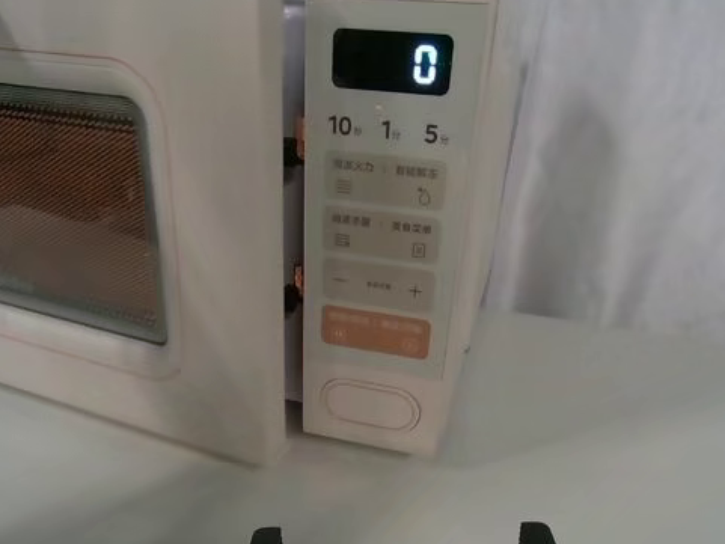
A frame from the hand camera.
Operator: What is the length of the button located at <362, 403> at its widest or tallest, whichever is longer? Tell me briefly.
Robot: I'd say 58 mm.
